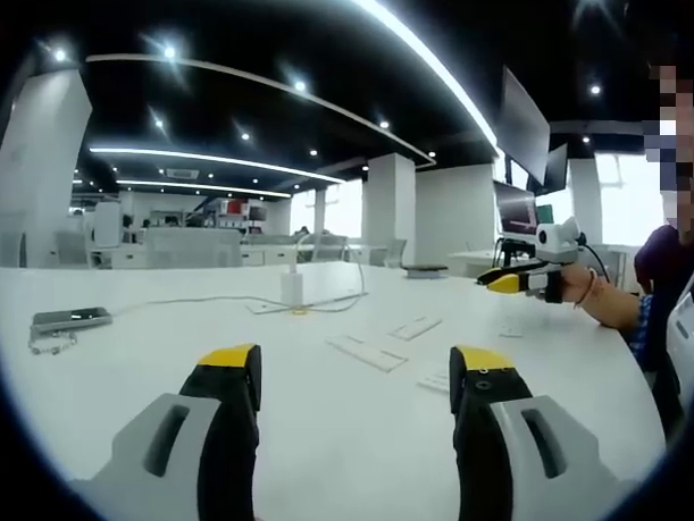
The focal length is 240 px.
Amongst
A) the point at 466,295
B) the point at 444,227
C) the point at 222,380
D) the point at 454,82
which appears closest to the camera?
the point at 222,380

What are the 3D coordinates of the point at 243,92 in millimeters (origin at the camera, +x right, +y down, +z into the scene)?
(-1435, -2274, 2455)

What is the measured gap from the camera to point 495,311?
16.58 inches

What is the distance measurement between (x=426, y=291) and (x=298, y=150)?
15.068 feet

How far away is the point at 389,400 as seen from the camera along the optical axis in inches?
7.59

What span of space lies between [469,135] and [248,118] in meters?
3.758

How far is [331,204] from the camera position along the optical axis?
6.006 meters

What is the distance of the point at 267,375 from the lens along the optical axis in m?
0.226

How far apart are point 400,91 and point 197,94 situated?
2.817 metres

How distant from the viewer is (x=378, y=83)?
2.438 m

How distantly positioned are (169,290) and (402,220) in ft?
14.075

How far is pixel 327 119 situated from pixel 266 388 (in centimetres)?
399.0

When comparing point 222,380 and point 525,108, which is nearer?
point 222,380

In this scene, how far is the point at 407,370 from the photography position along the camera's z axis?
0.243m

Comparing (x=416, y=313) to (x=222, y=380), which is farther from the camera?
(x=416, y=313)

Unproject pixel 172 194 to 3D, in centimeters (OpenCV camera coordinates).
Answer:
(-446.4, -162.6, 473.7)

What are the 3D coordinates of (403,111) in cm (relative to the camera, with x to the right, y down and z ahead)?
(84.3, -223.0, 303.2)

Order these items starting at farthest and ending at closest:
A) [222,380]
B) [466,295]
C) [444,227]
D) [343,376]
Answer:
[444,227]
[466,295]
[343,376]
[222,380]

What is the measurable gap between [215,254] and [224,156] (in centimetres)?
425.3

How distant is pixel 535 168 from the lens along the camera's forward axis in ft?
2.696

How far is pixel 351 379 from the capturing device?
229 mm

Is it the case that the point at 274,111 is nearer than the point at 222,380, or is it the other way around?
the point at 222,380

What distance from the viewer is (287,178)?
581.1 cm
